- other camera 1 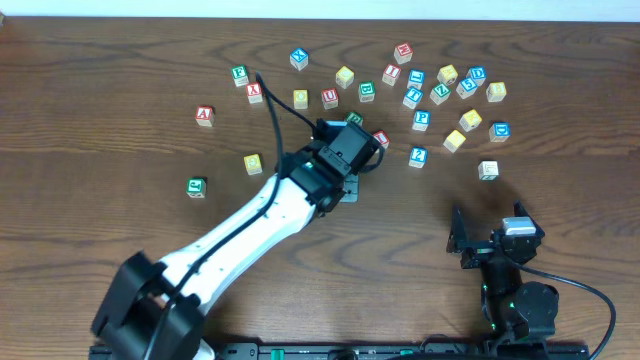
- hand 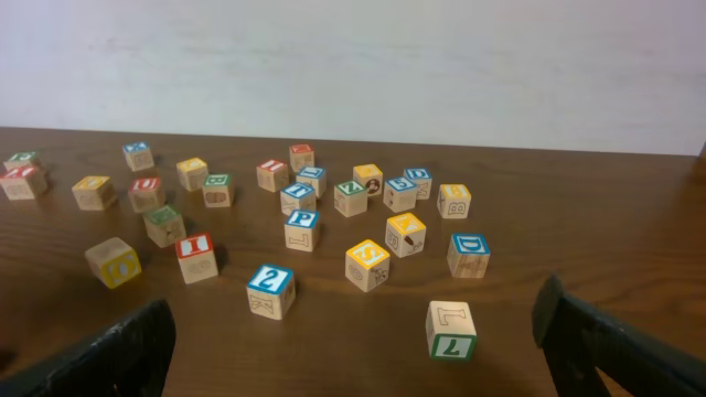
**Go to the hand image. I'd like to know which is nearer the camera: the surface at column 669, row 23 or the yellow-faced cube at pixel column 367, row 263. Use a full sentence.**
Of the two, the surface at column 669, row 23 and the yellow-faced cube at pixel column 367, row 263, the one nearest the camera is the yellow-faced cube at pixel column 367, row 263.

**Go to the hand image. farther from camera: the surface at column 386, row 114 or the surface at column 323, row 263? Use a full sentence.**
As for the surface at column 386, row 114 and the surface at column 323, row 263, the farther away is the surface at column 386, row 114.

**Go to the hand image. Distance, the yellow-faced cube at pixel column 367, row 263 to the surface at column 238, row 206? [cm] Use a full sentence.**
From the yellow-faced cube at pixel column 367, row 263 to the surface at column 238, row 206 it is 20.3 cm.

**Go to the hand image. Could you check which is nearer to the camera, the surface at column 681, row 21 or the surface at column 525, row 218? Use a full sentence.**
Looking at the surface at column 681, row 21 and the surface at column 525, row 218, the camera sits closer to the surface at column 525, row 218.

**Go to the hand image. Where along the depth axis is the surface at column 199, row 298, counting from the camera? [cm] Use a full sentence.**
The camera sees the surface at column 199, row 298 at a depth of 31.2 cm.

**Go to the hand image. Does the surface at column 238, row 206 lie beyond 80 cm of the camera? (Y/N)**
N.

